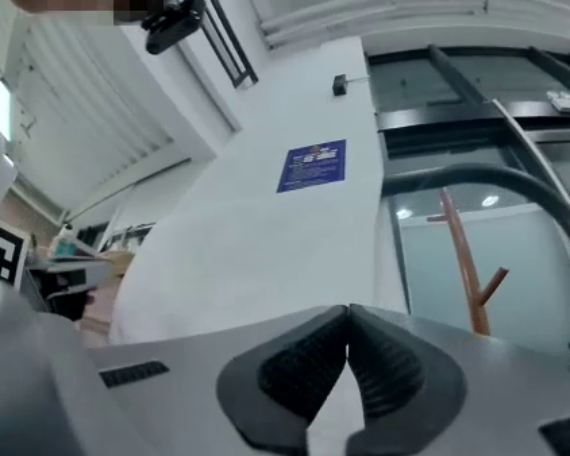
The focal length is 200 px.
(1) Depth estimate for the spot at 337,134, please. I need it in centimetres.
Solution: 90.8 centimetres from the camera.
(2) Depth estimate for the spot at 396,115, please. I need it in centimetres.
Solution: 114.2 centimetres from the camera.
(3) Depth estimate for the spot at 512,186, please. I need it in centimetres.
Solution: 12.4 centimetres from the camera.
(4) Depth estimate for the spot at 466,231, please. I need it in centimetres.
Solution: 71.8 centimetres from the camera.
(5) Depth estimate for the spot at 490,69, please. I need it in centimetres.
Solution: 121.7 centimetres from the camera.
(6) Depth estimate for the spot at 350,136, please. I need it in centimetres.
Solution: 85.7 centimetres from the camera.
